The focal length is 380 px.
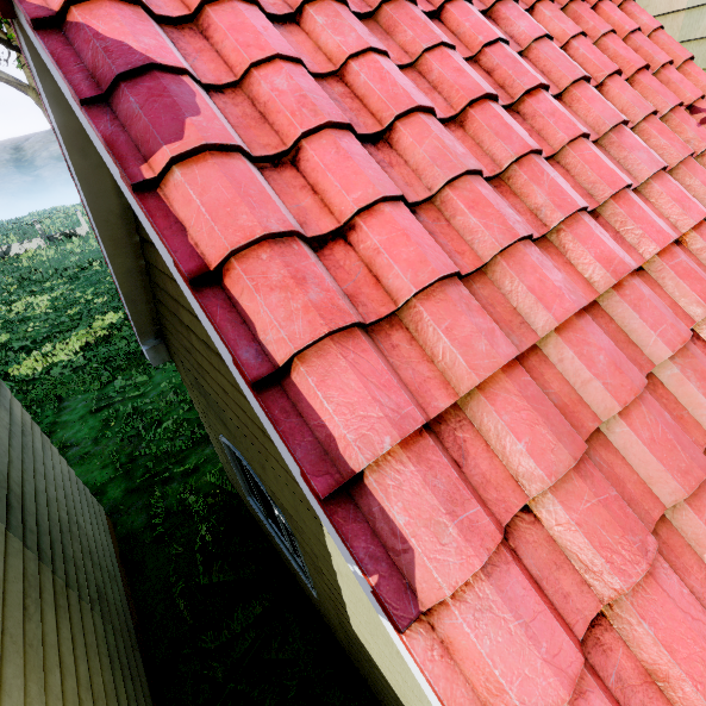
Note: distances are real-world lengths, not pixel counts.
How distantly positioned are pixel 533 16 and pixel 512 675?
13.8 ft

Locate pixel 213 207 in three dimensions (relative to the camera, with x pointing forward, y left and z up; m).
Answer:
(1.34, 0.49, 0.50)

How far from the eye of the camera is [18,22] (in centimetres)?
179

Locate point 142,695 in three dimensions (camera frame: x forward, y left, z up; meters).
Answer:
(4.17, 2.38, -3.88)

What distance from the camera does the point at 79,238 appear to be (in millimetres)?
31672

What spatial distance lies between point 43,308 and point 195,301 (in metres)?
22.5

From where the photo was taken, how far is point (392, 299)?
4.95 ft

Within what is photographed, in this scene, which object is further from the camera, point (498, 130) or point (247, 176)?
point (498, 130)

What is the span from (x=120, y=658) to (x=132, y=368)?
9.54 metres

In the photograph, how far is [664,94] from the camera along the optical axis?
312 cm

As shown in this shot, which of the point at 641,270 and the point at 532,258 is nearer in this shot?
the point at 532,258

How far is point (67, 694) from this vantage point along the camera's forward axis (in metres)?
2.91

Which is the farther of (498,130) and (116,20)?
(498,130)

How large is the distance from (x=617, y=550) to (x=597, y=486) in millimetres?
216

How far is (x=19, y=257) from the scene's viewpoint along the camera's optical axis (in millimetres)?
29951

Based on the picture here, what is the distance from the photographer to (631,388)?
65.0 inches

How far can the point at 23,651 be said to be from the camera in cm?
267

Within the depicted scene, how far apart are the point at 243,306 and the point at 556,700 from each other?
1.50 metres

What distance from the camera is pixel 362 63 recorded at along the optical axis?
1.97 meters

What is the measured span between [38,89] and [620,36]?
4.57m

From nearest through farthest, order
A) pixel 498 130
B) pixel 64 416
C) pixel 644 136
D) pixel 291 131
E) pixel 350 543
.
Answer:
pixel 350 543, pixel 291 131, pixel 498 130, pixel 644 136, pixel 64 416

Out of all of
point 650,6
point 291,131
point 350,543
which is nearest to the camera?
point 350,543

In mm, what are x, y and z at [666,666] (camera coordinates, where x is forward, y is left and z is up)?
(1261, -1049, -1051)
